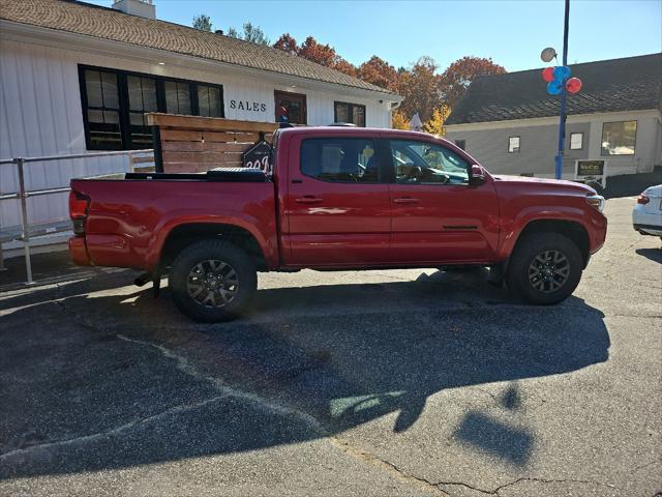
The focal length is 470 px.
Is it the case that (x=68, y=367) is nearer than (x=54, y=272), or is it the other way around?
(x=68, y=367)

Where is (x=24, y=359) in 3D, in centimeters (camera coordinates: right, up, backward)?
(-266, -96, -411)

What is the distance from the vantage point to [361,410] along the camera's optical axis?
3260mm

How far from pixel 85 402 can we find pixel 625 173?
99.2 feet

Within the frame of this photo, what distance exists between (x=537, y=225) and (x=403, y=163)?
176cm

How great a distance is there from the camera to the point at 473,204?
17.2ft

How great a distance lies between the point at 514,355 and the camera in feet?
13.7

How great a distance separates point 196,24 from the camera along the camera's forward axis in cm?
5228

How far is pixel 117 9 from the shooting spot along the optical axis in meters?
14.0

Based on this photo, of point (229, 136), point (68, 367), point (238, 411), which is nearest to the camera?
point (238, 411)

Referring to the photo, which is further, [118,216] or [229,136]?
[229,136]

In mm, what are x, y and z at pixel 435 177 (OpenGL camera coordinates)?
(1154, 779, -5219)

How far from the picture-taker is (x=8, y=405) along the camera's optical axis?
132 inches

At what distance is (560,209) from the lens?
17.8 feet

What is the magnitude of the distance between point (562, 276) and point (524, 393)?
2.48 meters

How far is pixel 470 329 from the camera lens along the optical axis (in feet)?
15.7

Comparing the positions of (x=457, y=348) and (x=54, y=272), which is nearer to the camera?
(x=457, y=348)

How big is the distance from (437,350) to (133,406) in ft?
8.27

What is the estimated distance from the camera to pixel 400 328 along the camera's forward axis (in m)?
4.78

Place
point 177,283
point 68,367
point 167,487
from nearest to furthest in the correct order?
point 167,487 → point 68,367 → point 177,283

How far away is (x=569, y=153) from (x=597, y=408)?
29.8 metres

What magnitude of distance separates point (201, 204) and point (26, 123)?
601 centimetres

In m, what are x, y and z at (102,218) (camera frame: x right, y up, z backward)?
(-2.23, 0.29, -4.64)
